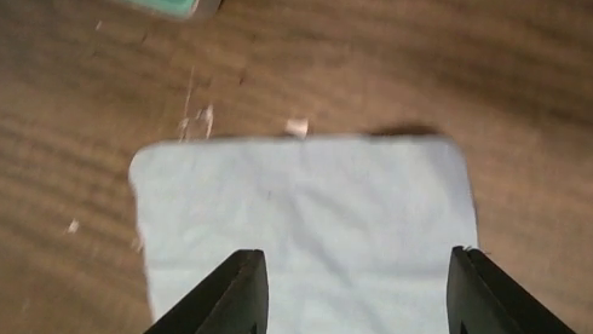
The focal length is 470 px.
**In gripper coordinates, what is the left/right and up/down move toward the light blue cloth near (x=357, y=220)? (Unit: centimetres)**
Right 0.1 centimetres / down 3.5 centimetres

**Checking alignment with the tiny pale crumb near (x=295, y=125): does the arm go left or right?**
Left

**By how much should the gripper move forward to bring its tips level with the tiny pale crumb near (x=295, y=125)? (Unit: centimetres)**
Around 7.8 centimetres

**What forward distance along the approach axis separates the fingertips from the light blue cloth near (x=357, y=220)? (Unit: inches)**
Around 2.4 inches

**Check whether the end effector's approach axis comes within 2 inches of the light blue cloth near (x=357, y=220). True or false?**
True

